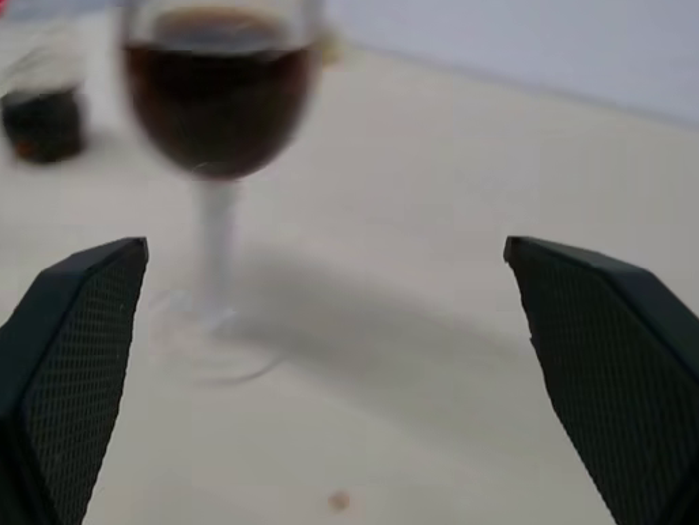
For a grab at the centre of this view, which way would the grab be too far relative to the bottle near (26, 36), left or right?
A) left
B) right
Answer:
B
Suppose the robot wants the dark drink dead centre in its view. Should it rotate the camera right or left?
A) left
B) right
Answer:
A
Suppose a half-photo thumbnail must include the dark drink. Which half, left or right, should it show?
A) left
B) right
Answer:
A
